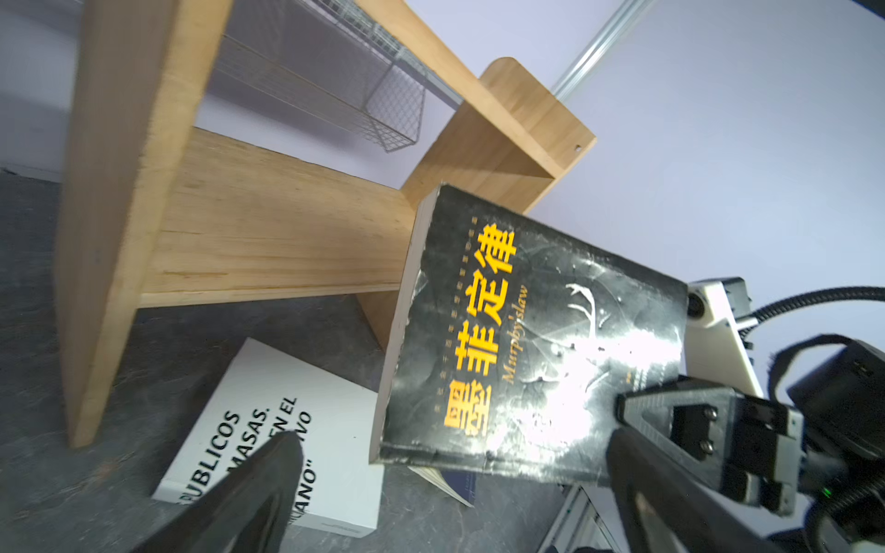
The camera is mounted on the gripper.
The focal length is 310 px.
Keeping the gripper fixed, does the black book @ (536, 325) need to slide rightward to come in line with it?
no
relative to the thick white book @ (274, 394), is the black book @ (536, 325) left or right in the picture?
right
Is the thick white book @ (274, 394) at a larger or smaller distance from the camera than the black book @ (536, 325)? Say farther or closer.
farther
